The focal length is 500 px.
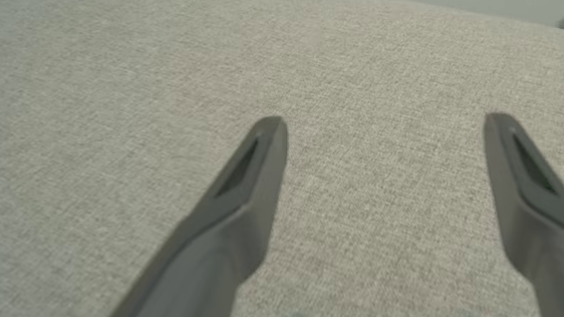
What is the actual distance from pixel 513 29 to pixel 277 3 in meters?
0.144

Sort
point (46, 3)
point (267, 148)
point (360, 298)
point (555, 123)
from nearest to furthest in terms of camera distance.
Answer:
point (267, 148), point (360, 298), point (555, 123), point (46, 3)

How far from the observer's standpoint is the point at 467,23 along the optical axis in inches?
10.83

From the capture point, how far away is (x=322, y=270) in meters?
0.151

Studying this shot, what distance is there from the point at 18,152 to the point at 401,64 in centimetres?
16.5

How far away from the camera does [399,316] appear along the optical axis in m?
0.138

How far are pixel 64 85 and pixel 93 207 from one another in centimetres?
8.6

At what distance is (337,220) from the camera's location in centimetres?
16.3

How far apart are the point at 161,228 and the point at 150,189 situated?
2.0 cm

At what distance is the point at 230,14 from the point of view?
288 millimetres

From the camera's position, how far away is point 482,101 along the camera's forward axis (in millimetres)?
202

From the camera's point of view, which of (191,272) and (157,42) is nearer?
(191,272)

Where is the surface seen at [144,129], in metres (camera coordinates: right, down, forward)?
(-0.054, -0.012, 0.210)

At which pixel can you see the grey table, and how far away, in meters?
[367,63], 0.234 meters

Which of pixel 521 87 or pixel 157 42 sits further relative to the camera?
pixel 157 42

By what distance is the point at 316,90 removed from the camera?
21.8 cm

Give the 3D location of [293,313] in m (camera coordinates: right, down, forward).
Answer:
(0.004, 0.042, 0.143)

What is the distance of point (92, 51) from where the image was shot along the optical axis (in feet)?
0.873
